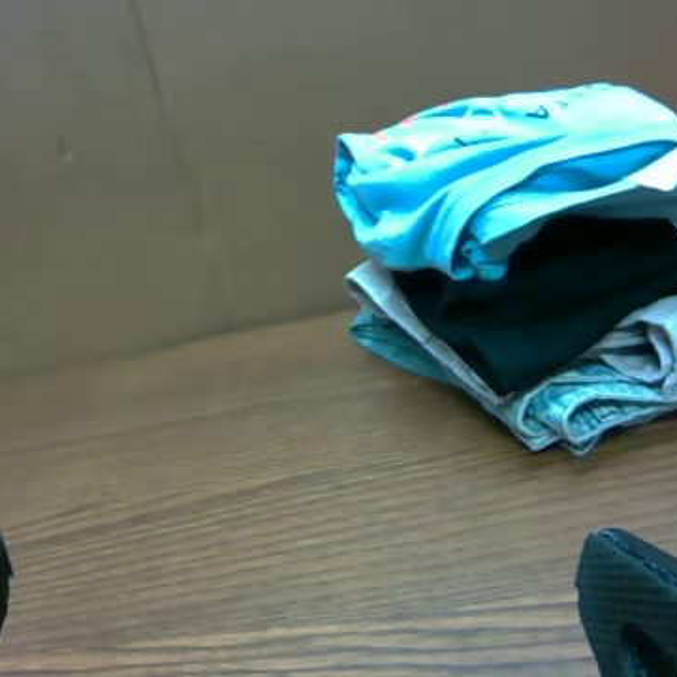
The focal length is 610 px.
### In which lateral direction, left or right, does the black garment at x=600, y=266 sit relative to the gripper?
Right.

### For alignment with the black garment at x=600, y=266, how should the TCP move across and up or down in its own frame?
16.7 centimeters to the right, then 3.1 centimeters down.

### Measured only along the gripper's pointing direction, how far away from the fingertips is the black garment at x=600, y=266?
24.6 centimeters.

